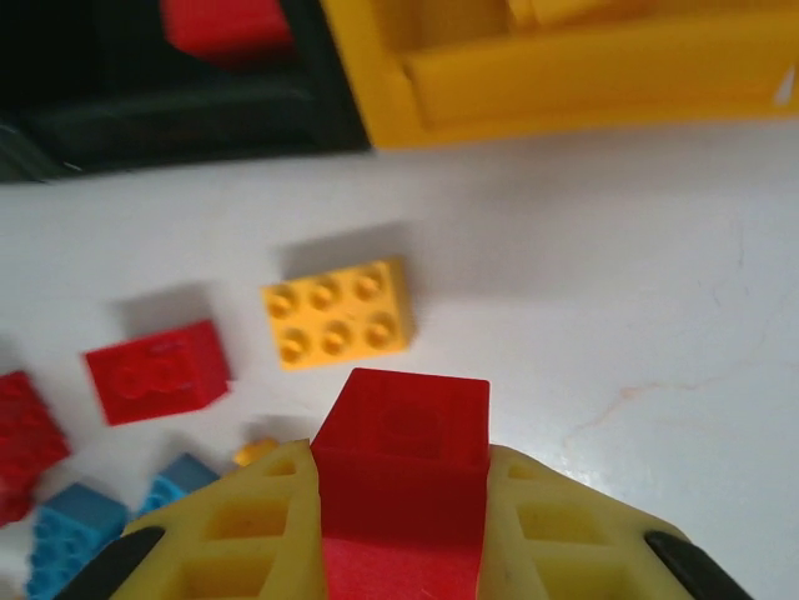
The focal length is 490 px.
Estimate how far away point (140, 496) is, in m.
0.228
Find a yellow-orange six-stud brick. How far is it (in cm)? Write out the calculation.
Position in the image: (335, 313)
Endpoints: (331, 271), (349, 361)
Apparent span = √((349 - 331)² + (361 - 271)²) = 92 px
Physical span ≈ 3.2 cm
Depth = focal length · physical span / apparent span = 490 · 3.2 / 92 = 17.0 cm
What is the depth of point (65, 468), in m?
0.235
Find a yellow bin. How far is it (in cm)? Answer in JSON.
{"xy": [562, 75], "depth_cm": 12.0}
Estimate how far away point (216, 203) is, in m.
0.192
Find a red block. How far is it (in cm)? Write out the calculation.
Position in the image: (156, 371)
Endpoints: (96, 394), (223, 358)
Apparent span = √((223 - 96)² + (394 - 358)²) = 132 px
Physical span ≈ 5.2 cm
Depth = focal length · physical span / apparent span = 490 · 5.2 / 132 = 19.3 cm
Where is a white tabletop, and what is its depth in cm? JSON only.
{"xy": [599, 275], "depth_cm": 16.6}
